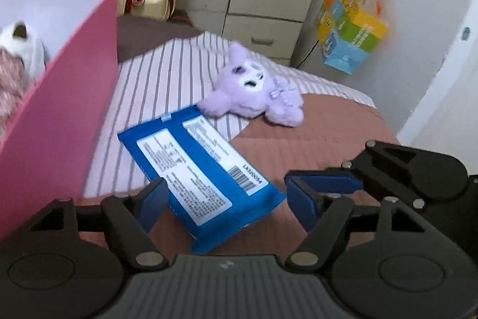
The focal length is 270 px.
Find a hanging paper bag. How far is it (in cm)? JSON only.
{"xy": [350, 30], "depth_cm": 60.8}
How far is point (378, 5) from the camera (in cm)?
59.7
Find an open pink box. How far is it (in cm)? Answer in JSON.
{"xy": [56, 115], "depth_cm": 12.6}
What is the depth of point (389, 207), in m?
0.08
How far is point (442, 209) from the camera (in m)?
0.10
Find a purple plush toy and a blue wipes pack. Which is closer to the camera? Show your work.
Purple plush toy: at (254, 90), depth ≈ 25.8 cm
Blue wipes pack: at (201, 175), depth ≈ 19.1 cm
Compare the depths: 19.1 < 25.8
Answer: blue wipes pack
